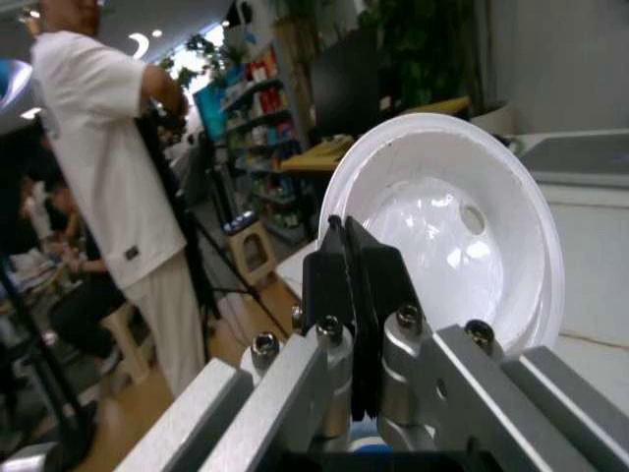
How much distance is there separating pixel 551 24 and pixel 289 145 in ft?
6.971

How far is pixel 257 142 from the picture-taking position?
136.40 inches

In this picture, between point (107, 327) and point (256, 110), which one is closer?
point (107, 327)

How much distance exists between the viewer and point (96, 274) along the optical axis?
2.204 meters

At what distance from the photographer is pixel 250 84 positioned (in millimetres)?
3117

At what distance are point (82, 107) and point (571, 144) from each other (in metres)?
1.351

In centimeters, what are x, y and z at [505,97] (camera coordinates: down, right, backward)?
(-85.9, 158.1, -256.2)

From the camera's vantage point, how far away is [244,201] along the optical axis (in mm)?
4386

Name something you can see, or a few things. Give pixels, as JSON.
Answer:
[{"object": "white lid", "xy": [447, 221]}]

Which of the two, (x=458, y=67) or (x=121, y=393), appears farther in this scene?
(x=458, y=67)

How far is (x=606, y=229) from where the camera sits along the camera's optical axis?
19.61 inches

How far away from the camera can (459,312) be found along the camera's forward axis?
15.0cm

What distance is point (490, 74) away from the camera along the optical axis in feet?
8.398

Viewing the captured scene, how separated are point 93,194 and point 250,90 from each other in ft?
7.718

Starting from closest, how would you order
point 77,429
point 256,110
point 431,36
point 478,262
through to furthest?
point 478,262 → point 77,429 → point 431,36 → point 256,110

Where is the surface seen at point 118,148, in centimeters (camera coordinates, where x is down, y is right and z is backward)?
(-22.3, -64.8, -104.7)

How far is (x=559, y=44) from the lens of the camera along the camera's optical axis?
2.135 meters

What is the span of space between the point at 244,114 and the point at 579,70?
307.1 cm
